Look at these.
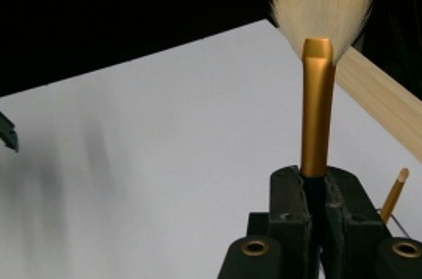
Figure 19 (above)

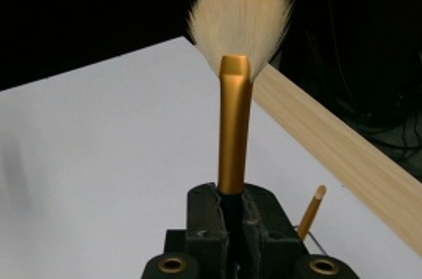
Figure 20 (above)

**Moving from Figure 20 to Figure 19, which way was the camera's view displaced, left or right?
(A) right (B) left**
B

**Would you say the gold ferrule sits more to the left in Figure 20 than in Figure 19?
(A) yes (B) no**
A

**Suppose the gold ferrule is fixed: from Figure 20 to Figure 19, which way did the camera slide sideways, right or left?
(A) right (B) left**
B

